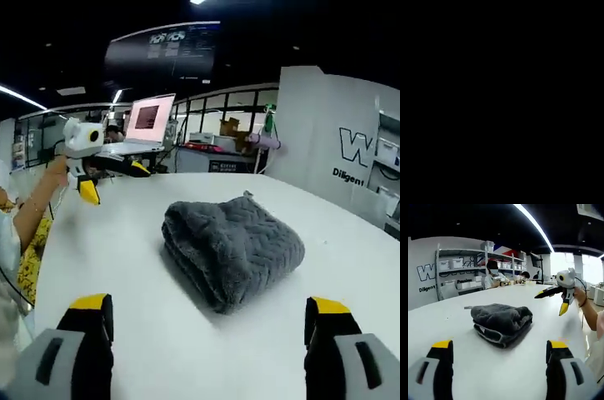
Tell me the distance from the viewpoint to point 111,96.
4.779 m
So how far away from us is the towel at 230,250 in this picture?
0.192 m
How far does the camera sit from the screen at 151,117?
0.724 m
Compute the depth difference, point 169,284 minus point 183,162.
-2.551 m
